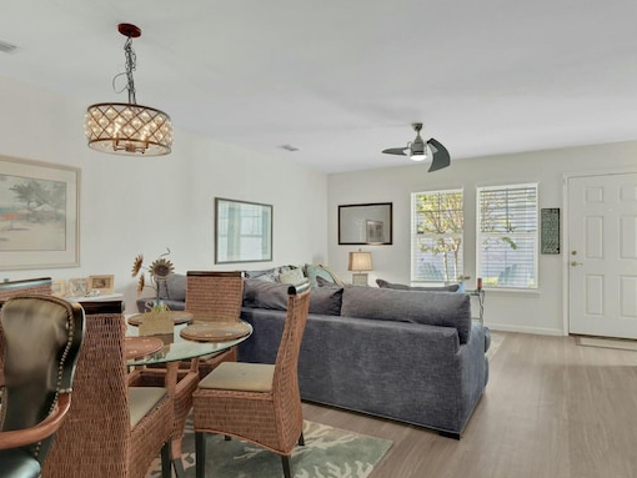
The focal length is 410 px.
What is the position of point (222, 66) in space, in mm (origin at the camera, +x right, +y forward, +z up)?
(-691, 2953, 1247)

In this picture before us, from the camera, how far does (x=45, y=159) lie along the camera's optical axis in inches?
133

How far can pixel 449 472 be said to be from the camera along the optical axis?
2.16 meters

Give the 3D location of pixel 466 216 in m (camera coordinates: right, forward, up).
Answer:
(2.18, 5.93, 0.33)

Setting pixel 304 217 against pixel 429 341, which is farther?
pixel 304 217

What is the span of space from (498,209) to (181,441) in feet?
16.4

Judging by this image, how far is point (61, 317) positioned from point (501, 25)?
262 cm

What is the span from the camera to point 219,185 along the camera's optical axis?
5055 millimetres

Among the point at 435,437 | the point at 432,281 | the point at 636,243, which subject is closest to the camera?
the point at 435,437

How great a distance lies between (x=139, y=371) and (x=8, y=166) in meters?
1.94

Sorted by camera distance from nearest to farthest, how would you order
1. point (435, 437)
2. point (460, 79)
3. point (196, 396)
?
point (196, 396)
point (435, 437)
point (460, 79)

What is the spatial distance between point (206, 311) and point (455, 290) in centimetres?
208

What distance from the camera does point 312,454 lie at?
2.35 metres

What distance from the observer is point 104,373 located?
153 centimetres

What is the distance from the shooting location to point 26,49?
2705mm

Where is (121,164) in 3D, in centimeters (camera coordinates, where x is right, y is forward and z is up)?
(-191, 397, 73)

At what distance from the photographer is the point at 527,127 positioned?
14.3ft

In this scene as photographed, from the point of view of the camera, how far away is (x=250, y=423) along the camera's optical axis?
210 cm

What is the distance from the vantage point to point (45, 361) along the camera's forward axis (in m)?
1.09

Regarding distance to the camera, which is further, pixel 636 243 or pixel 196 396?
pixel 636 243

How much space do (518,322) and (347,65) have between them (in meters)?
4.37

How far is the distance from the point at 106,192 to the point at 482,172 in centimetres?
480

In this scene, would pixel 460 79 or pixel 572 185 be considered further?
pixel 572 185
